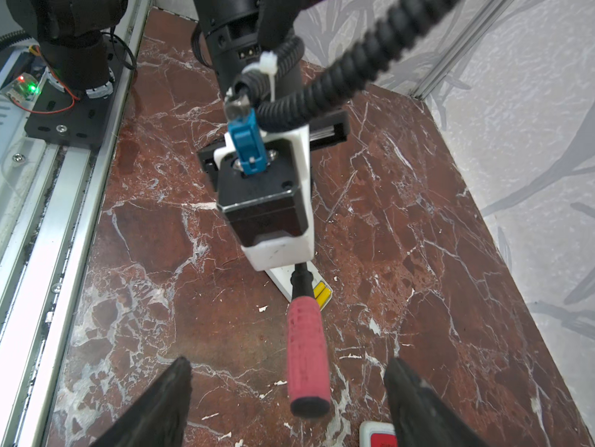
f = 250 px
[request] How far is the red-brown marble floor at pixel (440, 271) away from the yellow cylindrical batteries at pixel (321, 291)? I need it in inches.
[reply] ~9.8 inches
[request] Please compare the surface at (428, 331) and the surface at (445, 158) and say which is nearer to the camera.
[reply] the surface at (428, 331)
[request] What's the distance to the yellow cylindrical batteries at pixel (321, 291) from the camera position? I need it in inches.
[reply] ~12.8 inches
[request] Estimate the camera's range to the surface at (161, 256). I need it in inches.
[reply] ~10.8 inches
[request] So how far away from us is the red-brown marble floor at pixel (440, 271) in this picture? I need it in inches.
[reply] ~17.7 inches
